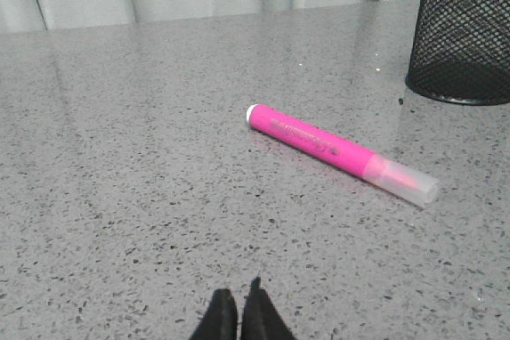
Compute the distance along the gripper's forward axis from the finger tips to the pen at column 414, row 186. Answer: 0.108 meters.
